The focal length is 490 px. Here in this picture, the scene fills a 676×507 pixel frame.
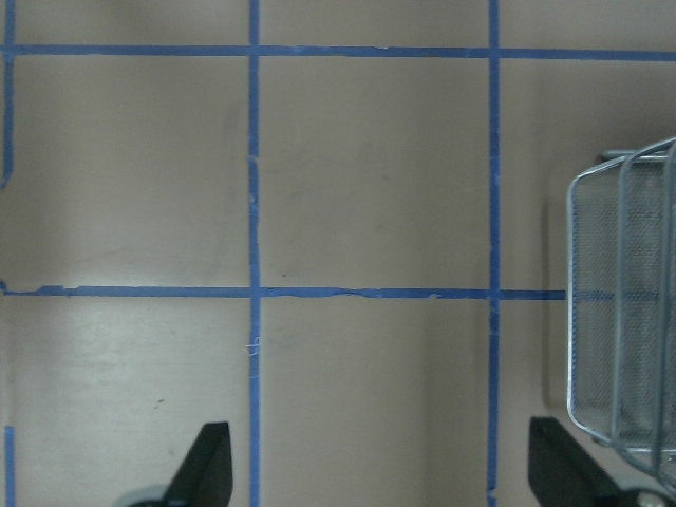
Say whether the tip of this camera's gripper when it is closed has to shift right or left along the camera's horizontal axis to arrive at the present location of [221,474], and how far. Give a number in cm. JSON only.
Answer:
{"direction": "left", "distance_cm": 4.4}

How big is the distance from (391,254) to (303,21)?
0.246 metres

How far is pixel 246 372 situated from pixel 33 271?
0.235 m

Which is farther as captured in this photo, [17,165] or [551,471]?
[17,165]

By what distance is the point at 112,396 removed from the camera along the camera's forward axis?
0.491 m

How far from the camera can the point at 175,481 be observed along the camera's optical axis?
11.3 cm

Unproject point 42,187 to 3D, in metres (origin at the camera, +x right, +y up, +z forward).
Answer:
(-0.295, 0.066, 0.486)

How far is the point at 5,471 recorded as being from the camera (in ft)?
1.612

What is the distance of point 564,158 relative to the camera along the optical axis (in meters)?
0.489

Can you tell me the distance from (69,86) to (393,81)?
321 mm

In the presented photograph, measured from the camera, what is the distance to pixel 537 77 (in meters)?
0.488

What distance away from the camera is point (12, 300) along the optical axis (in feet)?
1.601

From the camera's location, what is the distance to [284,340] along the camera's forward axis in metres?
0.491

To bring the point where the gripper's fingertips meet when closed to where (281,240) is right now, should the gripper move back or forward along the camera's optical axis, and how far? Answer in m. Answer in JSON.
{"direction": "forward", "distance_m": 0.329}

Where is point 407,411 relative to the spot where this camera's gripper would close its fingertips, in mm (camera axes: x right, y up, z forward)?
(55, -101, 333)

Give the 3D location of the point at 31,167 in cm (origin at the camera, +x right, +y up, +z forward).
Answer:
(-30.6, 8.6, 48.5)

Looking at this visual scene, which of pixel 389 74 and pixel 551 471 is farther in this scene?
pixel 389 74

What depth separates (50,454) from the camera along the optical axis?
1.613 feet

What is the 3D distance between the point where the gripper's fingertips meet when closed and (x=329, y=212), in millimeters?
344

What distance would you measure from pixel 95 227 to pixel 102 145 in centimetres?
8.2

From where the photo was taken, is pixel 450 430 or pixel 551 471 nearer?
pixel 551 471

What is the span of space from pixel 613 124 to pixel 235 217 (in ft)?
1.273

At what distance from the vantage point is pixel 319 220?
48.9cm

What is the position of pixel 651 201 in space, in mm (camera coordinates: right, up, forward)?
(301, 51, 474)

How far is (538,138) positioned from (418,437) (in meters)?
0.322
